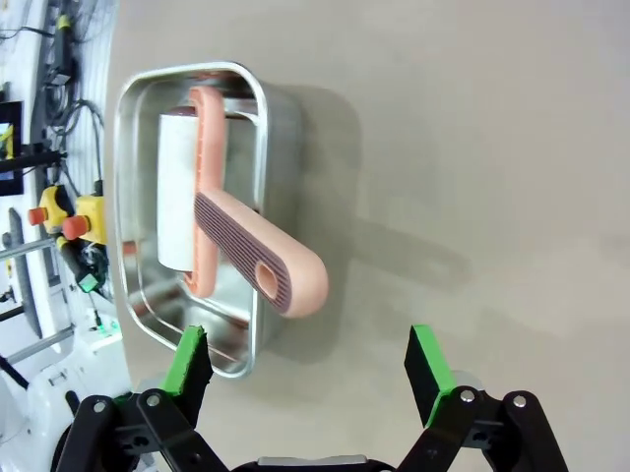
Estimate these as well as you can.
Find the distance between the handle at (257,266) and the camera.
13.0 cm.
What depth would a depth sensor at the camera report for the pan at (161,300)?
26.7 cm.
what depth is the spot at (380,215) at
20.3 cm.
Estimate how far from the lens the spot at (535,227) is.
16.4 cm.
I'd like the distance from the camera to the spot at (17,206).
76.3 cm.
I'd like the distance from the camera to the spot at (236,177).
24.1 cm.
Estimate the distance that separates the spot at (527,14) and the handle at (257,266).
18.5 cm.
